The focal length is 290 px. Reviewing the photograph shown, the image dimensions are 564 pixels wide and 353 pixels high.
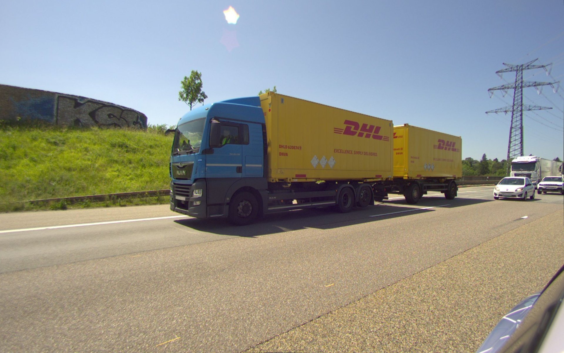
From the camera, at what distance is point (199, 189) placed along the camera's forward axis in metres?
7.89

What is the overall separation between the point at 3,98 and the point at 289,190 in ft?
65.6

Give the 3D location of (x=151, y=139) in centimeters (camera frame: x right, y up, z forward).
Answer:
(-939, 241, 2167)

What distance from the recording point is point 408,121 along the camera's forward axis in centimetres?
1474

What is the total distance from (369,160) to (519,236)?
6.03m

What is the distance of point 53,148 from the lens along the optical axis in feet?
56.2

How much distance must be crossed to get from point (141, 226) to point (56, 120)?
1689 centimetres

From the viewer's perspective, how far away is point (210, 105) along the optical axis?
8.10m

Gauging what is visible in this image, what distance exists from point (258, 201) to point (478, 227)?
251 inches

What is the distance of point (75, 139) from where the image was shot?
18.4m

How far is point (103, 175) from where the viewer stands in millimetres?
16392

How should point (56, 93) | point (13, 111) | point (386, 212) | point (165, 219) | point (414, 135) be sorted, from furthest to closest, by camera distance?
point (56, 93) → point (13, 111) → point (414, 135) → point (386, 212) → point (165, 219)

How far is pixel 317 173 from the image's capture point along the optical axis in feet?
34.2

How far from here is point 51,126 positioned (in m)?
19.1

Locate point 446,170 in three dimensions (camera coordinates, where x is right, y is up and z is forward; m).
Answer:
(10.18, 0.15, 17.64)

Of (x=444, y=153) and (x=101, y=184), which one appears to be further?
(x=444, y=153)

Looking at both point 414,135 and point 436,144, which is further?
point 436,144

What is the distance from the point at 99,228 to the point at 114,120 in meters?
18.0

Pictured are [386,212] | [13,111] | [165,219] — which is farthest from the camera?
[13,111]

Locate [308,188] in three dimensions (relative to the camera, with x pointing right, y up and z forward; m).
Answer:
(1.18, -0.56, 11.31)

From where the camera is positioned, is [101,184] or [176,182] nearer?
[176,182]

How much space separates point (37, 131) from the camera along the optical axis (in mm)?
18052

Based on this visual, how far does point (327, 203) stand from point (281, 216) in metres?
1.91
